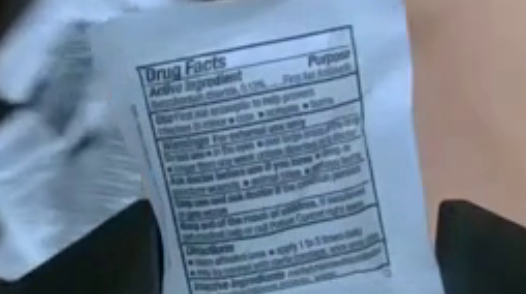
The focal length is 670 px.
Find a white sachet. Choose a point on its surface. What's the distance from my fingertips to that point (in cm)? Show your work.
Where the fingertips would meet: at (308, 235), depth ≈ 11.0 cm
White sachet: at (255, 81), depth ≈ 9.9 cm
Ahead = object depth - fingertip depth = 9.9 - 11.0 = -1.1 cm
Right of the fingertips ≈ -0.9 cm
Down from the fingertips ≈ -2.4 cm
Straight-line distance = √(ahead² + right² + down²) = √((-1.1)² + (-0.9)² + (-2.4)²) = 2.8 cm
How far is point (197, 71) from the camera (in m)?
0.099
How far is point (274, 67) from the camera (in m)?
0.099
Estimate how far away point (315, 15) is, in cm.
9.8
